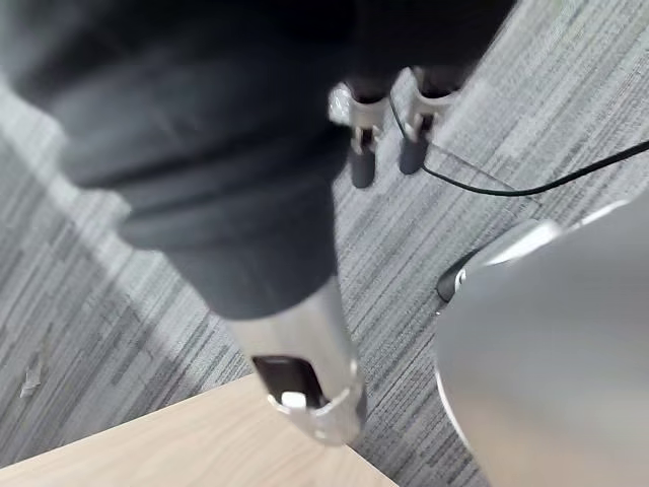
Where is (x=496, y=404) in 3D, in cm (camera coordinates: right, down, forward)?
(8.4, 6.8, 14.2)

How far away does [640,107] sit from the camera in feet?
1.565

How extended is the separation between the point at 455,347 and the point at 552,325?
57 millimetres

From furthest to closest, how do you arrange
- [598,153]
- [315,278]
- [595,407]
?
[598,153], [595,407], [315,278]

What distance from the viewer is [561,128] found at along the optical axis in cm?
51.9

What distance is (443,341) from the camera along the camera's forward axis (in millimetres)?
194

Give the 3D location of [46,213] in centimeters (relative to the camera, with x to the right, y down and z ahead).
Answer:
(-89.4, -14.0, 102.4)

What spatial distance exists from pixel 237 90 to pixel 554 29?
760 mm

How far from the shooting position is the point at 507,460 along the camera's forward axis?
137mm

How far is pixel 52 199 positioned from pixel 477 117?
1.259 meters

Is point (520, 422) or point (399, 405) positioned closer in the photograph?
point (520, 422)

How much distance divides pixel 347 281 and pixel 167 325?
465 millimetres

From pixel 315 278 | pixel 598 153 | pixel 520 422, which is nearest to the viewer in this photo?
pixel 315 278

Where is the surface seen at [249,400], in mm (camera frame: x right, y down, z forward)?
(-113, 252, 538)

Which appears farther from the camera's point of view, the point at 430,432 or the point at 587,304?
the point at 430,432

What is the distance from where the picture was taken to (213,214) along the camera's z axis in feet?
0.162

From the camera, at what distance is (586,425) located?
0.110 meters

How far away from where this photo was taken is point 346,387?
10.7cm

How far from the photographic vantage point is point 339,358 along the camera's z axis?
9.8 centimetres

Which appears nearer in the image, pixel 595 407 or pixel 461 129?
pixel 595 407

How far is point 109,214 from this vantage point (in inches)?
35.53

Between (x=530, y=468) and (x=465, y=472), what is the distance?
1.606 ft

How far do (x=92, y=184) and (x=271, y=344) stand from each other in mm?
47
